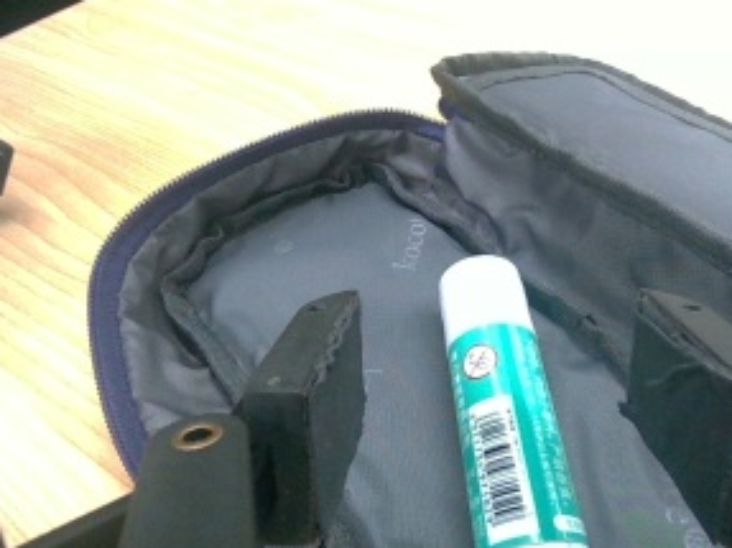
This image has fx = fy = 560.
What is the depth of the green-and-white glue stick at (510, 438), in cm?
13.4
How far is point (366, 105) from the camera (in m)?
0.277
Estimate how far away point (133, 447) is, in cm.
13.1
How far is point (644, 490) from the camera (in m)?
0.140
